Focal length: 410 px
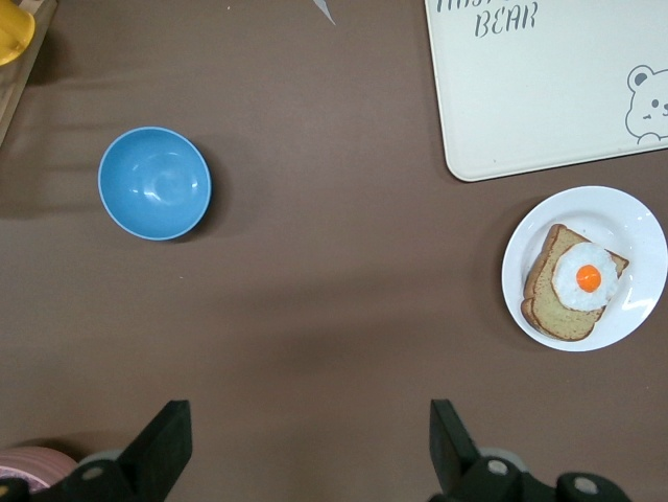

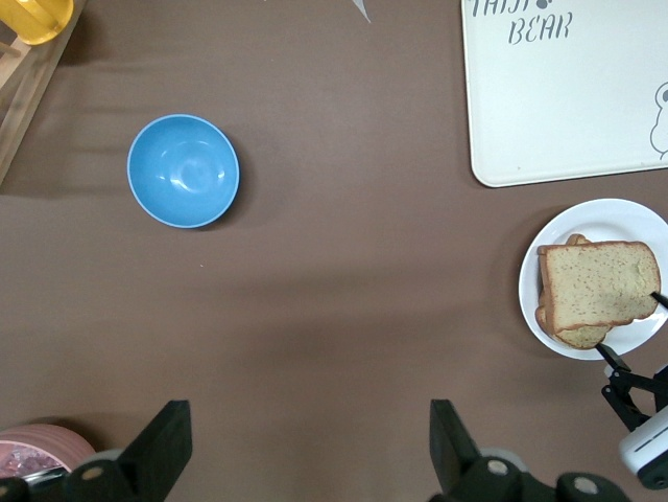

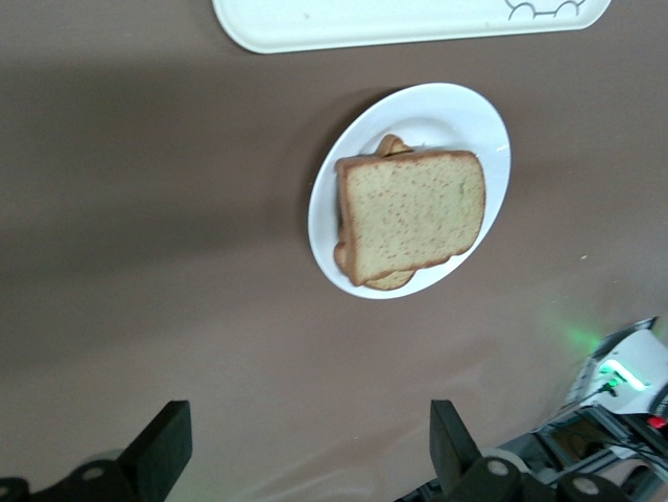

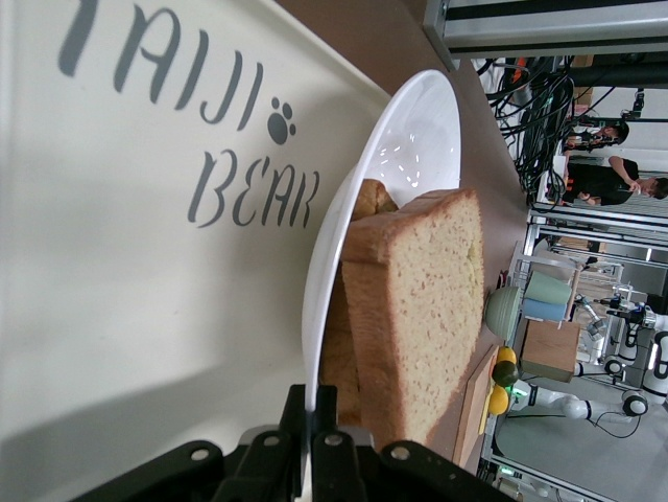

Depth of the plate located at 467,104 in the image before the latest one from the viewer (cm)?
36.2

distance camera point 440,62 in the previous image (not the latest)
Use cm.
36.3

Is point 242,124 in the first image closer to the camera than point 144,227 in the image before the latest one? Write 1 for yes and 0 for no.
0

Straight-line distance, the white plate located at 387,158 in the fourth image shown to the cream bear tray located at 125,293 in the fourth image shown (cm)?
15.3

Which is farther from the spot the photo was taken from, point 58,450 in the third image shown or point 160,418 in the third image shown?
point 58,450 in the third image shown

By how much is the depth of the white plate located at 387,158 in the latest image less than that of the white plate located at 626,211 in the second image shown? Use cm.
30.1

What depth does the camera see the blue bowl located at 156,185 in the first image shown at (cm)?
52.7

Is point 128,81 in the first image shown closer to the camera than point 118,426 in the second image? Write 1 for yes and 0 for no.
1

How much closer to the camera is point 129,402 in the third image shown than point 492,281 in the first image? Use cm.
15.3

